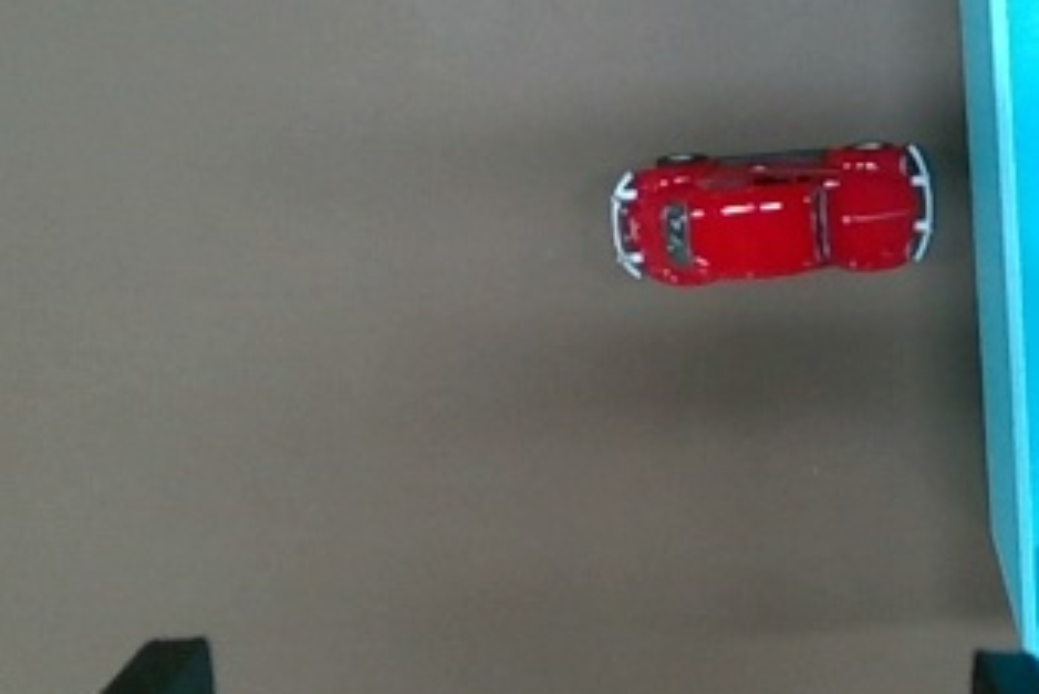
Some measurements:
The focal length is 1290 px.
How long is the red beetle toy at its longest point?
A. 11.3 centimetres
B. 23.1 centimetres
A.
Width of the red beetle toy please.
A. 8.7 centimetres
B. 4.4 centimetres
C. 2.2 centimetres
B.
